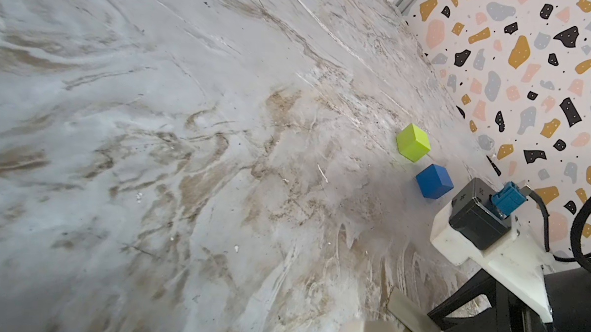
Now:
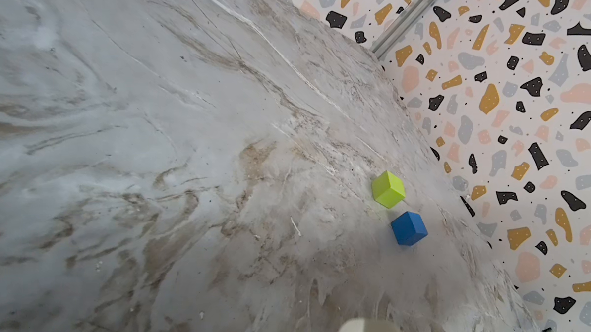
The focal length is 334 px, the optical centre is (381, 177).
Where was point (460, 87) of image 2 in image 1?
[488, 41]
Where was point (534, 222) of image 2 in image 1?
[563, 181]
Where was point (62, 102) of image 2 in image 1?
[94, 42]
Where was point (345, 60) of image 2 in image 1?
[368, 12]
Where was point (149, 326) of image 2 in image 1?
[188, 255]
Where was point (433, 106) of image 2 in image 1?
[458, 62]
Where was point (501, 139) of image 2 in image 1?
[531, 95]
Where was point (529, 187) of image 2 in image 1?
[559, 144]
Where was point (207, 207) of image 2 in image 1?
[237, 149]
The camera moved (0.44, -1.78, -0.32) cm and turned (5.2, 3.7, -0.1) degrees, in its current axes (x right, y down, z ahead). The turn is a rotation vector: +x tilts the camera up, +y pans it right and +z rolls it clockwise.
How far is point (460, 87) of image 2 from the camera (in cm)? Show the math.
Same point in image 1: (488, 41)
Lens distortion: small, but non-square pixels can throw off triangulation
Depth by eye ≈ 79.0 cm
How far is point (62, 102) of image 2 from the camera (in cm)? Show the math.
Same point in image 1: (94, 42)
Lens distortion: small, but non-square pixels can throw off triangulation
Depth by eye ≈ 20.9 cm
